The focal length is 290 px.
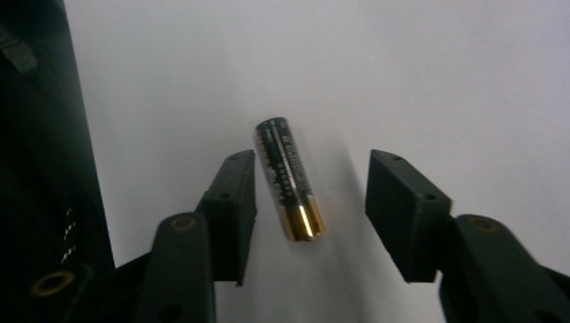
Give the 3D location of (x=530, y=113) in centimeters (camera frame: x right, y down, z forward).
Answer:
(10.4, -2.0, 12.3)

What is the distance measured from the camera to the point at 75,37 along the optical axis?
14.3 cm

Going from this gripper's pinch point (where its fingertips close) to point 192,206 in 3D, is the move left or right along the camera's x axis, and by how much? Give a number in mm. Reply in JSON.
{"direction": "left", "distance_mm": 49}

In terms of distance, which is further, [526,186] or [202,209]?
[526,186]

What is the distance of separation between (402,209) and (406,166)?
0.016 meters

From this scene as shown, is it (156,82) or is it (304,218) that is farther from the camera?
(156,82)

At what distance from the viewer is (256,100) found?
132mm

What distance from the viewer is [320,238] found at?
0.122 metres

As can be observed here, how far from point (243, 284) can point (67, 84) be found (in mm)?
179

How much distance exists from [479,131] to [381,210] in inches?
2.78

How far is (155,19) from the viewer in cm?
14.1

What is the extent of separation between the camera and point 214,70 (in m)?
0.135

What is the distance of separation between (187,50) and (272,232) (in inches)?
3.65

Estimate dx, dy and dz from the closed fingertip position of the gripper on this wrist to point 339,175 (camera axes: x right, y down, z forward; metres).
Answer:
(0.015, 0.000, 0.013)

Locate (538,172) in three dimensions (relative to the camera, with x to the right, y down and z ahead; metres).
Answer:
(0.105, 0.005, 0.119)

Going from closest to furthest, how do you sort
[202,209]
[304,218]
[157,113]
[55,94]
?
[202,209], [304,218], [157,113], [55,94]

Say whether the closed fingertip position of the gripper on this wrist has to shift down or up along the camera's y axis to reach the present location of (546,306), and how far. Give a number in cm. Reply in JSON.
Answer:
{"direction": "down", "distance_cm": 1.7}

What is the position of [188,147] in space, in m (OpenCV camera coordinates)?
(-0.043, -0.006, 0.131)

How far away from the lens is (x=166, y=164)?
131 millimetres

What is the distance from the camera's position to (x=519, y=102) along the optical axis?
12.4 centimetres

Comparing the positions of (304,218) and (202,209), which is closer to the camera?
(202,209)

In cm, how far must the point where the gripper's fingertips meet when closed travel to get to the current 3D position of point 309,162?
1.6

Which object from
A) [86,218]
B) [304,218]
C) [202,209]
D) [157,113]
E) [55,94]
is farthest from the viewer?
[55,94]

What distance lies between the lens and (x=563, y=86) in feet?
0.405

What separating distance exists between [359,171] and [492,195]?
0.055 m

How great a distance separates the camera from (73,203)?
0.173 m

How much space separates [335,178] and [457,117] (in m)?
0.059
